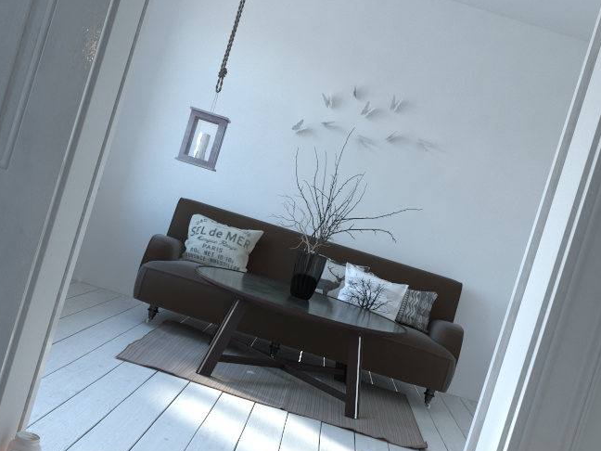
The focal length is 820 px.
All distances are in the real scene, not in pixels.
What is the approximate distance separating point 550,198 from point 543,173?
3.85m

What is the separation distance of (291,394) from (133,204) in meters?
2.31

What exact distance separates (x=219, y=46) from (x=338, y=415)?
304cm

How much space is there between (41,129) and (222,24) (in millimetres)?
4258

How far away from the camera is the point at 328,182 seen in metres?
6.14

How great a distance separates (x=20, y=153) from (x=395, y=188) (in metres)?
4.27

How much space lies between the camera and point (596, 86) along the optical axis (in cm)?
224

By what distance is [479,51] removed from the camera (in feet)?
20.0

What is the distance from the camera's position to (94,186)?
2.44 metres

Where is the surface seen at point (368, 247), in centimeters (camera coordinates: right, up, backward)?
(51, -16, -613)

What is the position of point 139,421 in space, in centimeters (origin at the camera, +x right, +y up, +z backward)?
(-64, -79, -331)

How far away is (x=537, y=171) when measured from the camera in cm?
608

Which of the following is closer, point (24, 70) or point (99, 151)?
point (24, 70)

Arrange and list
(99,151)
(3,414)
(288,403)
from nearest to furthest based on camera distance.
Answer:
1. (3,414)
2. (99,151)
3. (288,403)

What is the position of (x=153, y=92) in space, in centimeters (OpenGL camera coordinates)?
(-109, 99, -618)

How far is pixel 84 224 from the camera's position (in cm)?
245

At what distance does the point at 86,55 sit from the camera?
209 centimetres

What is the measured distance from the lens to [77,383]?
11.8ft

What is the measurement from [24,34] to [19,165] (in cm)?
33

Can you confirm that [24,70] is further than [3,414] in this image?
No

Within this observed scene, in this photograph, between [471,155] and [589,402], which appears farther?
[471,155]

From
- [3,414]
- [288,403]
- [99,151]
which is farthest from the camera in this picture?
[288,403]

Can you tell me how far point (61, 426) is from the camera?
3.00m
